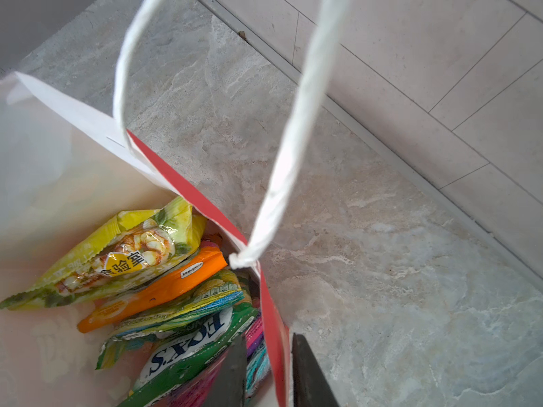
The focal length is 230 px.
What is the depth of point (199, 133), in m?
0.393
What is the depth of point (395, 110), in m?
0.333
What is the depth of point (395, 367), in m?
0.314
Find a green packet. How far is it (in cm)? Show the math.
Location: (183, 355)
Endpoints: (173, 335), (197, 374)
Span in the image = √((197 − 173)² + (374 − 335)²) = 46 px
Actual span ≈ 4.1 cm
Depth = focal length × actual span / span in the image = 230 × 4.1 / 46 = 20.5 cm
